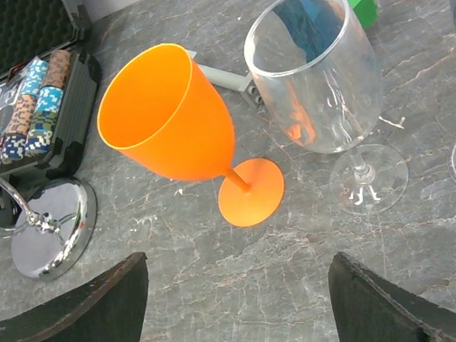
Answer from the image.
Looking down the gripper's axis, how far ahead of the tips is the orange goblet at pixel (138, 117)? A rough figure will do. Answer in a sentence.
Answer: In the gripper's forward direction, the gap from the tips to the orange goblet measures 0.17 m.
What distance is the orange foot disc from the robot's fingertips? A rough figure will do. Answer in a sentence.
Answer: The gap between the jaw tips and the orange foot disc is about 0.24 m.
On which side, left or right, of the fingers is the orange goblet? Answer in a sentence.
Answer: With the gripper as reference, the orange goblet sits to the left.
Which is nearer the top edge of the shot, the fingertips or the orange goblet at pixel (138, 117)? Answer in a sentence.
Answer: The orange goblet at pixel (138, 117) is closer to the top edge than the fingertips.
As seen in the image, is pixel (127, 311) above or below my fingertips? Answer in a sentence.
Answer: Pixel (127, 311) appears below the fingertips in the image.
